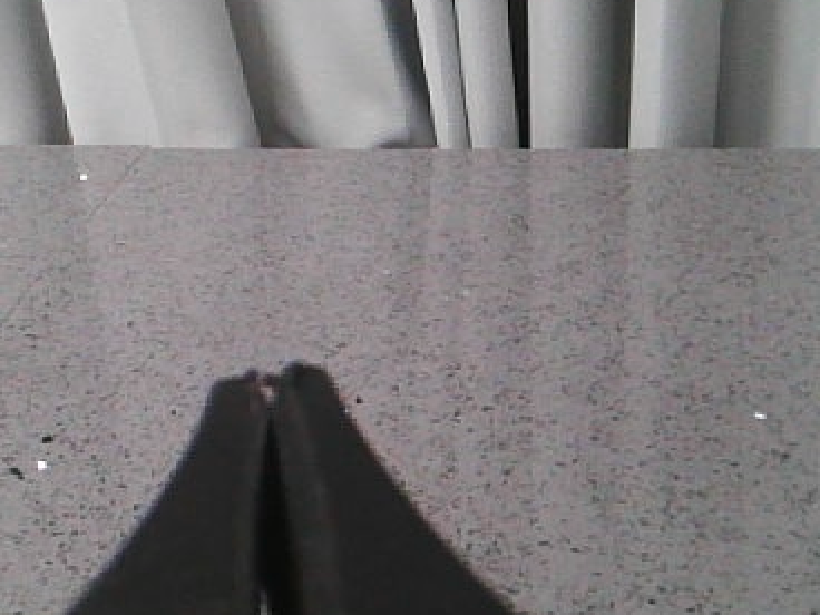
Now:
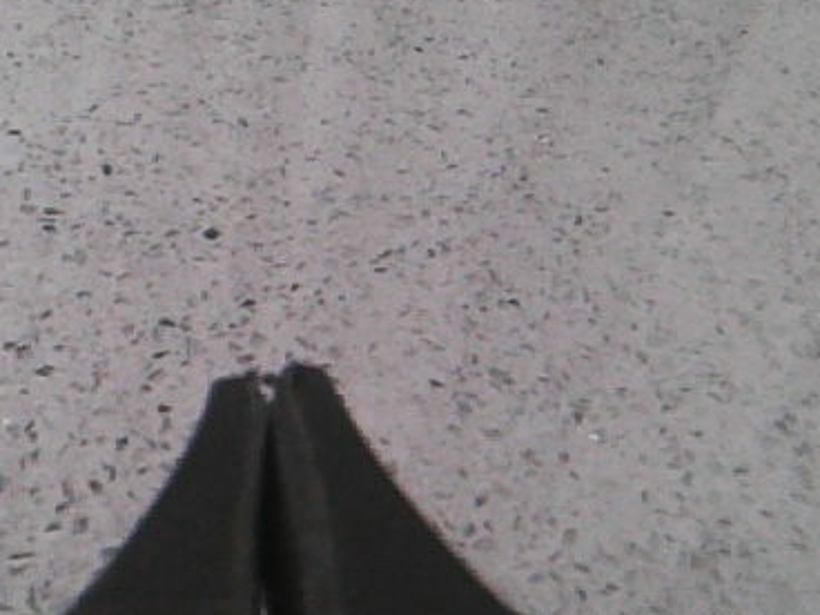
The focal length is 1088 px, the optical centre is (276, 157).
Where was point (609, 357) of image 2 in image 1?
out of view
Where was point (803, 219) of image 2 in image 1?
out of view
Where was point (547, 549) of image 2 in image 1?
out of view
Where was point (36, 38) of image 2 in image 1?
hidden
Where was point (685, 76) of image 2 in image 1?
out of view
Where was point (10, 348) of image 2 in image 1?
out of view
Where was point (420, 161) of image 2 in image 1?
out of view
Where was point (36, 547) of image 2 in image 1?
out of view
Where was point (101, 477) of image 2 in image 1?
out of view
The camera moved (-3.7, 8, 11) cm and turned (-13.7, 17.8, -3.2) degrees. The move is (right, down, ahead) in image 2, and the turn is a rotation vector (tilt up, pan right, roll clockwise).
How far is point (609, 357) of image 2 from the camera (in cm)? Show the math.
In image 1: out of view, so can't triangulate
Depth ≈ 19.1 cm
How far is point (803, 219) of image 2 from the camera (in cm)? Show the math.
In image 1: out of view, so can't triangulate
Depth ≈ 22.9 cm
